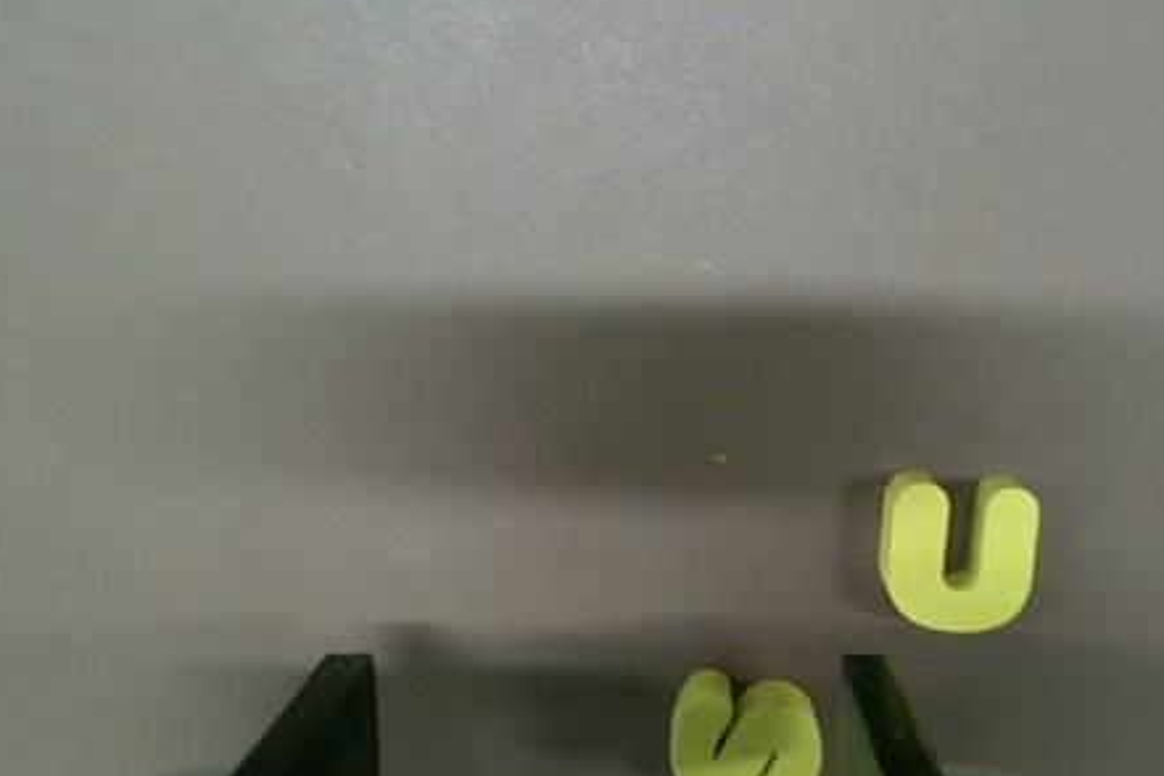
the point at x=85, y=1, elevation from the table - 0.0 centimeters.
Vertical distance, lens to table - 16.2 centimeters.
